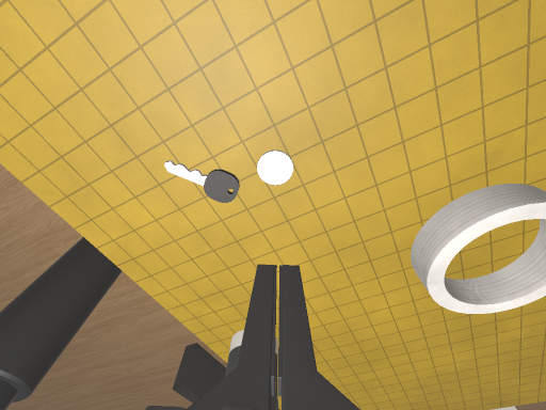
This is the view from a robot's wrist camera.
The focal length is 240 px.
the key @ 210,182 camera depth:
0.152 metres
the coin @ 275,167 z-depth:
0.147 metres
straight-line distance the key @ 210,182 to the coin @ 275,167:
0.042 metres
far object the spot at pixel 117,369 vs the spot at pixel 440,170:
The spot at pixel 117,369
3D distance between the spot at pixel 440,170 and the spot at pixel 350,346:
0.198 metres
